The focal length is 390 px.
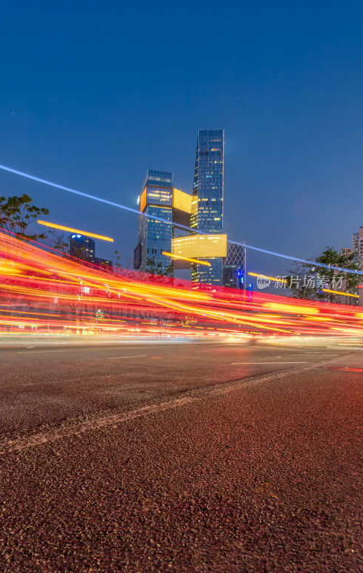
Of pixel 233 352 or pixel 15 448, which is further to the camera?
pixel 233 352

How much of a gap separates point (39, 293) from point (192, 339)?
48.1ft

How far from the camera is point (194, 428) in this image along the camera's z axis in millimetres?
4414

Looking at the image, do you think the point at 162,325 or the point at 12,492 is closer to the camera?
the point at 12,492

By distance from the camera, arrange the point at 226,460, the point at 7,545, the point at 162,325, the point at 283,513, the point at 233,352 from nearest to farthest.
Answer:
the point at 7,545
the point at 283,513
the point at 226,460
the point at 233,352
the point at 162,325

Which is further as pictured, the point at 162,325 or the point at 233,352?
the point at 162,325

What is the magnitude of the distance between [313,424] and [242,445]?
133cm

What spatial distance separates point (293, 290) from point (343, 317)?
46.7ft

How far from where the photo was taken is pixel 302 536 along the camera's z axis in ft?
7.09

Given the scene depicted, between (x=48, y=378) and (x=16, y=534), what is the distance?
20.2ft

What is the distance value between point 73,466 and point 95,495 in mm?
597

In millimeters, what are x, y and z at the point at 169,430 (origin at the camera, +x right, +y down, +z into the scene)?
(-130, 1568, 4281)

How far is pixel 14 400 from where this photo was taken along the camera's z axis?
571 cm

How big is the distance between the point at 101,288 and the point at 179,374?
995 inches

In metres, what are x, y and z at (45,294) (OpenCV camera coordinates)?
(-11.99, 0.74, 34.58)

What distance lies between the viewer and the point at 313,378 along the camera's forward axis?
28.6 ft

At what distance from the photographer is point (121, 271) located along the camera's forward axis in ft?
199

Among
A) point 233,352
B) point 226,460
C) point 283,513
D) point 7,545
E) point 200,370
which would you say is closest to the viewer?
point 7,545

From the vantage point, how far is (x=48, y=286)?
36.1 m

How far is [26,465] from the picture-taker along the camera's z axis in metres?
3.15

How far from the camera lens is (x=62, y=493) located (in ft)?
8.63

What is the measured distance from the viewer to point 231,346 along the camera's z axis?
68.7 ft

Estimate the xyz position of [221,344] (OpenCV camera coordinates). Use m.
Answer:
(2.24, 3.31, 22.28)
